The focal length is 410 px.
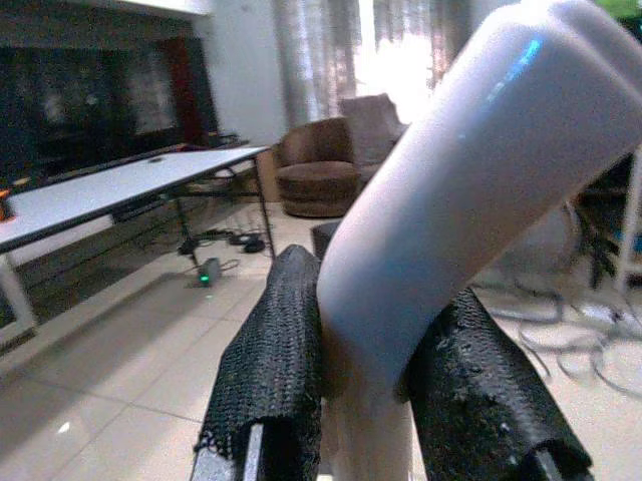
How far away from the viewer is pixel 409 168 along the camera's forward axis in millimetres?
64

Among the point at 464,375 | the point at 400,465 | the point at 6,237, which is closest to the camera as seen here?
the point at 464,375

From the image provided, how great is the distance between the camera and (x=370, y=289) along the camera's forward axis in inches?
2.63

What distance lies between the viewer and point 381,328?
0.067 m

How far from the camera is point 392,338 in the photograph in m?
0.067

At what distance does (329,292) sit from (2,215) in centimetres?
129.5

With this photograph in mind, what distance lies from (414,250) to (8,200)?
1369mm

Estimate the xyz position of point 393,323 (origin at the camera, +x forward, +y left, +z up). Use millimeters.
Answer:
(66, -12, -14)

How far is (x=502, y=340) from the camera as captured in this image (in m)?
0.068

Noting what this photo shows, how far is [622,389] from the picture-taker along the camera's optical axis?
1.051 m

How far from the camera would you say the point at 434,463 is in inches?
2.41

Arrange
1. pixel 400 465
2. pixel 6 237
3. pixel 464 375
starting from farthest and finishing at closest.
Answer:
pixel 6 237, pixel 400 465, pixel 464 375

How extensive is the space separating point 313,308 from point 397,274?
0.020 m

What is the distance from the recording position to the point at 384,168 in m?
0.074

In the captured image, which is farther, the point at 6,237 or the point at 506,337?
the point at 6,237

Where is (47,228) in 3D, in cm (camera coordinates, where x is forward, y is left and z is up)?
(98.9, 67.2, 1.8)

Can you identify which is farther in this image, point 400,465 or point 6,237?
point 6,237

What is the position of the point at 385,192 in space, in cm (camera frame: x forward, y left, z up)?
(6.7, -1.1, 0.7)

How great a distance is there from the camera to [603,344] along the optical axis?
120.1cm

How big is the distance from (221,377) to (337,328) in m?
0.022

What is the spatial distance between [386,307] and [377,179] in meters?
0.024
